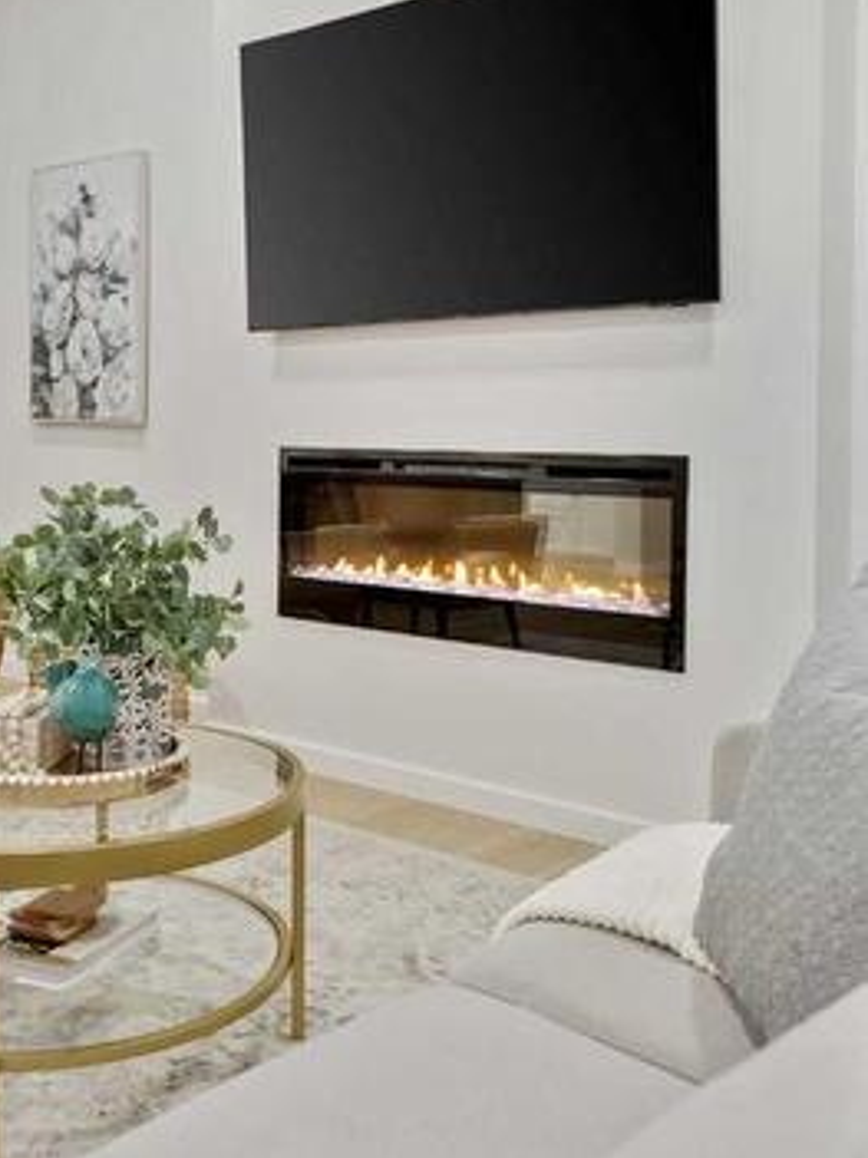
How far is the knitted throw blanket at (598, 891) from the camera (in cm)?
168.3
